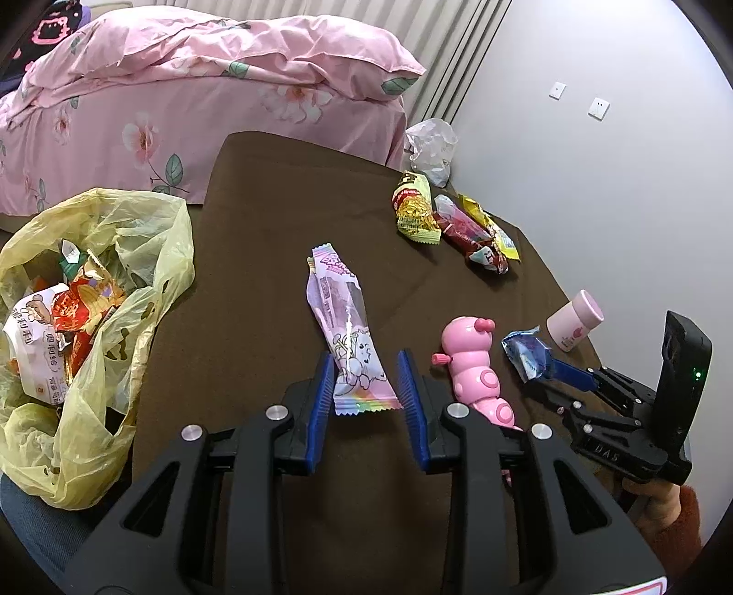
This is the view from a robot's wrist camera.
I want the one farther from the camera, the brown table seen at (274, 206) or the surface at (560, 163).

the surface at (560, 163)

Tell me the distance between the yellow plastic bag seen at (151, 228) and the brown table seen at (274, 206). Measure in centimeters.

11.0 centimetres

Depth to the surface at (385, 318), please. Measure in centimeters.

19.6 centimetres

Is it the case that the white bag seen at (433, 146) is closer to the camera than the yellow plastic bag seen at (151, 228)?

no

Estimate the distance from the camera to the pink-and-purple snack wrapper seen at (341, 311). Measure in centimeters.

14.9 centimetres

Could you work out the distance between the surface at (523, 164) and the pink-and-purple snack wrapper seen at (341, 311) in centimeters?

137.6 centimetres

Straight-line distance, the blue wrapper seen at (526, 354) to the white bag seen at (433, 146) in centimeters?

174.5 centimetres

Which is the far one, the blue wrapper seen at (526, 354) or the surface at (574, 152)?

the surface at (574, 152)

